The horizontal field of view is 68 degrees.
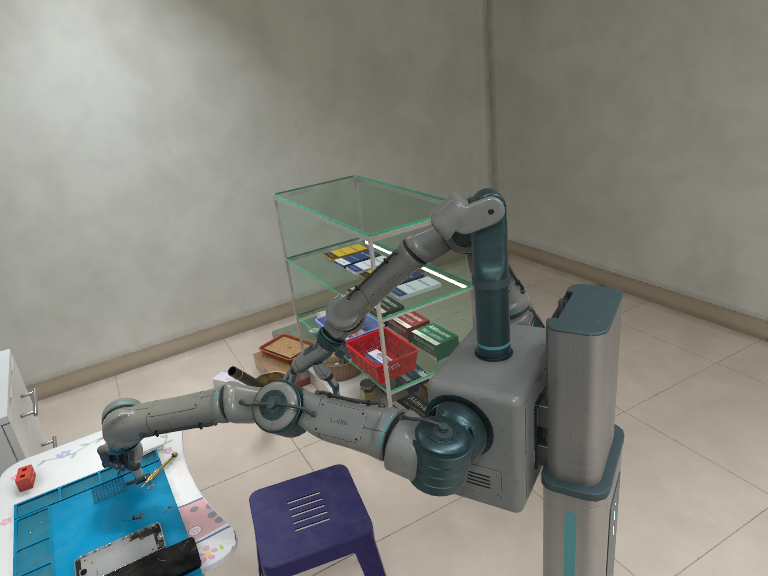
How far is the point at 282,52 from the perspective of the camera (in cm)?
305.2

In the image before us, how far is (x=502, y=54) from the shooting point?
3.633 metres

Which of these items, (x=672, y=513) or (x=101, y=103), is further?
(x=101, y=103)

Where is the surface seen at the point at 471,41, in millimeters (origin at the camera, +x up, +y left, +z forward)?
(1575, -559, 3641)

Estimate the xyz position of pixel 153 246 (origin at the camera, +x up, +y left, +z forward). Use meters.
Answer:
(0.218, 1.212, 2.996)

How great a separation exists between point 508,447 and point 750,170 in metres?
2.296

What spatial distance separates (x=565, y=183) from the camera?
3494 millimetres

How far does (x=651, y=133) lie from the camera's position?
290.9 cm

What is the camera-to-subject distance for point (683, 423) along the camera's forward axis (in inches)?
87.71

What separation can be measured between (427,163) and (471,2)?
3.337ft

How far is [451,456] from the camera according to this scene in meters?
0.858

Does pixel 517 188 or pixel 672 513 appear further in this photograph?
pixel 517 188

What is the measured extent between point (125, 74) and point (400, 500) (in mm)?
2289

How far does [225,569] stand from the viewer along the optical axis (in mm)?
1820

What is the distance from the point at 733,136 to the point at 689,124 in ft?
0.715

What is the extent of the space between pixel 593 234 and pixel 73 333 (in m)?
2.943

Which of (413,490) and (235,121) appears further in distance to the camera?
(235,121)

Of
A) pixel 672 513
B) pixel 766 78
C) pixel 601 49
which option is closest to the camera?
pixel 672 513

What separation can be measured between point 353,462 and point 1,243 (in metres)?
1.924

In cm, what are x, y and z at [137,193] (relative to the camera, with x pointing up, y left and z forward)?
(47.8, 124.6, 288.2)

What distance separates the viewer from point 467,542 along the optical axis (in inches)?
71.50

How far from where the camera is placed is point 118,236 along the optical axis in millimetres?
2894

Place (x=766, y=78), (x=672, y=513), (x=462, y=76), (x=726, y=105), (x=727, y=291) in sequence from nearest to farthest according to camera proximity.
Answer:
(x=672, y=513) < (x=766, y=78) < (x=726, y=105) < (x=727, y=291) < (x=462, y=76)
